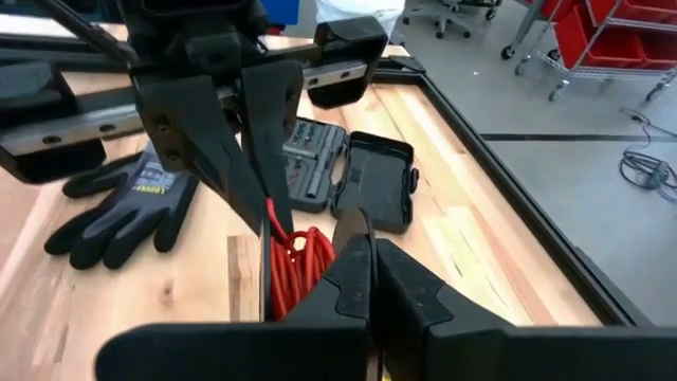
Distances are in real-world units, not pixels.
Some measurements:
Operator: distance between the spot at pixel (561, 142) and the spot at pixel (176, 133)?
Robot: 2587 mm.
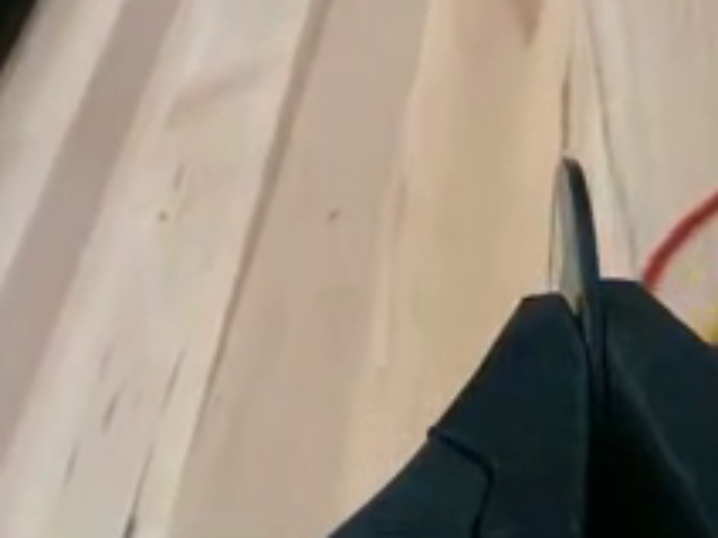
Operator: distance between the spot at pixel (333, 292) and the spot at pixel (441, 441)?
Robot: 186 mm.
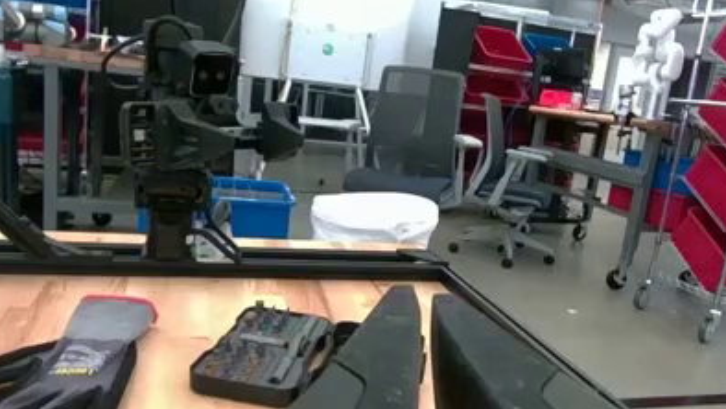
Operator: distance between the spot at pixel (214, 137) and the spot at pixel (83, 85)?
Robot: 2587 mm.
